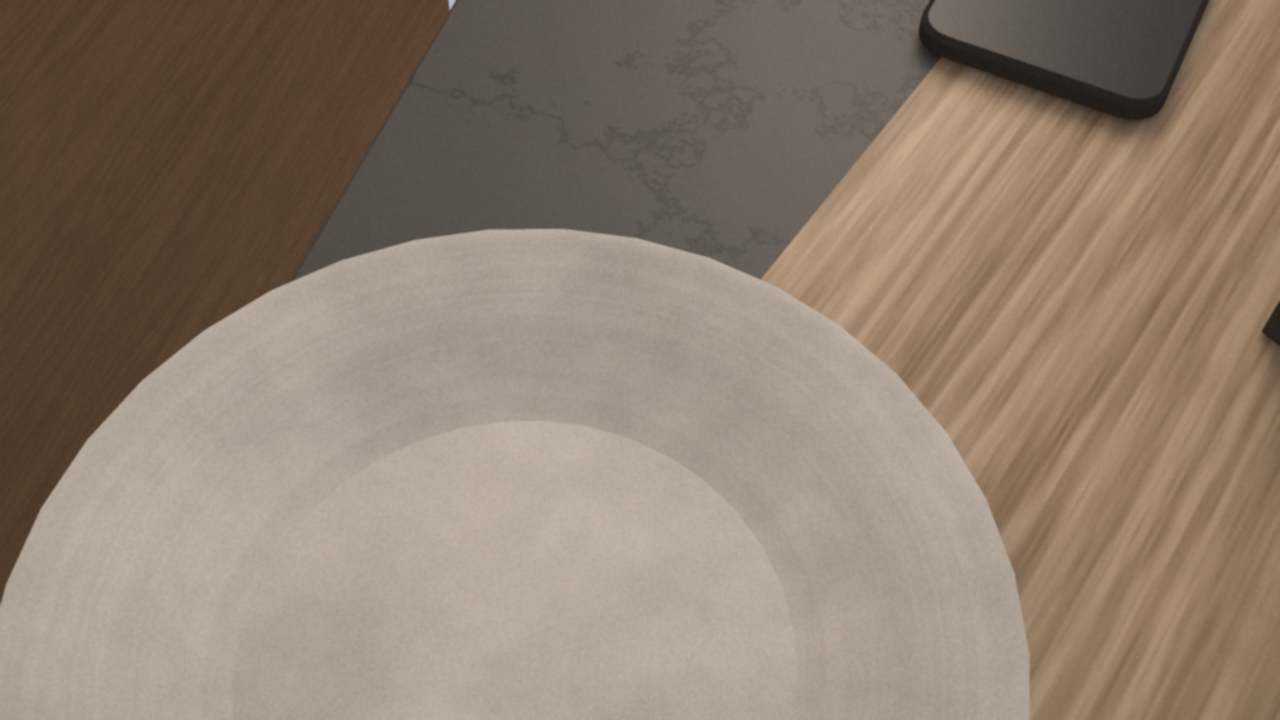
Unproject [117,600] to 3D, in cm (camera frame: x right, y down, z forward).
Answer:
(-11.6, 5.4, 32.3)

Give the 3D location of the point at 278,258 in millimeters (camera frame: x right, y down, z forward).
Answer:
(-219, -61, 877)

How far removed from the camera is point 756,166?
0.421 m

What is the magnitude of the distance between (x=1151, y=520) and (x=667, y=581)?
0.120 m

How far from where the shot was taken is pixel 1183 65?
446 millimetres

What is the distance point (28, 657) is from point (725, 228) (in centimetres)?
20.9

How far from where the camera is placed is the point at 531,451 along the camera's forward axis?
0.358 metres

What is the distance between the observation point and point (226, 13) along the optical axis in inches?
29.27

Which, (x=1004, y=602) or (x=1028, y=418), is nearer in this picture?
(x=1004, y=602)

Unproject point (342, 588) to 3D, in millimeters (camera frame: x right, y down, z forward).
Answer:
(-69, 53, 336)

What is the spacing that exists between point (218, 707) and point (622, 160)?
19.1 centimetres

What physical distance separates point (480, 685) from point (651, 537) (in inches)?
2.11

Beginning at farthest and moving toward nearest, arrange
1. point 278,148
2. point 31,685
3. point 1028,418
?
point 278,148 → point 1028,418 → point 31,685

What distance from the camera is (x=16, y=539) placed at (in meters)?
0.681

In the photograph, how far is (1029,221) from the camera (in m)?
0.409

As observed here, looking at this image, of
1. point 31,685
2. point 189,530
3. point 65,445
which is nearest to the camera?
point 31,685

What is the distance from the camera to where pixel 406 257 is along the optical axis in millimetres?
371

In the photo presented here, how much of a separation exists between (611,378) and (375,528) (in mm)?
69

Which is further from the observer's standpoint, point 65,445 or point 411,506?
point 65,445

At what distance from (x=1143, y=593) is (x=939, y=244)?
113mm

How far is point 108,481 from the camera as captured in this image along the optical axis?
334 millimetres

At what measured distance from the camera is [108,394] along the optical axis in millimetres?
727
